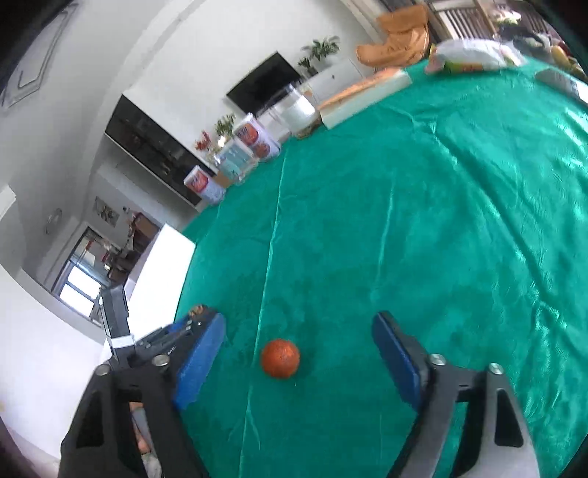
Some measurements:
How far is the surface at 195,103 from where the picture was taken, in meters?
Roughly 2.29 m.
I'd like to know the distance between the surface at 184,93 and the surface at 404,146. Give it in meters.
Roughly 3.20 m.
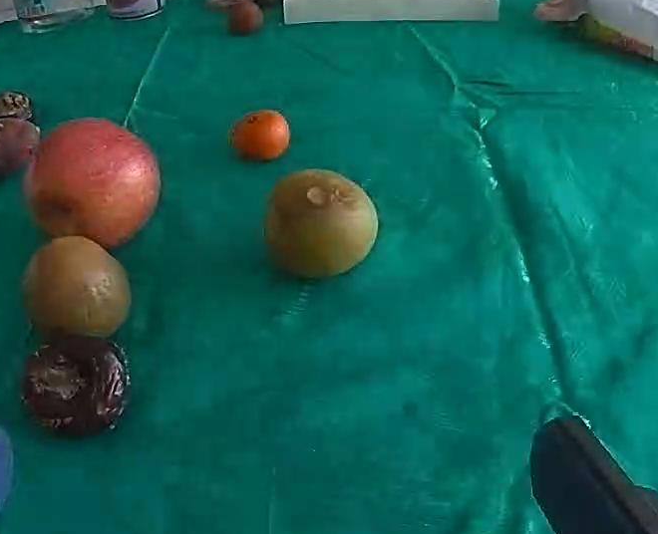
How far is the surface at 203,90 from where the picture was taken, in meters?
Roughly 0.45 m.
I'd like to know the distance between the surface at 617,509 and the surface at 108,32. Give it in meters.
Roughly 0.61 m.
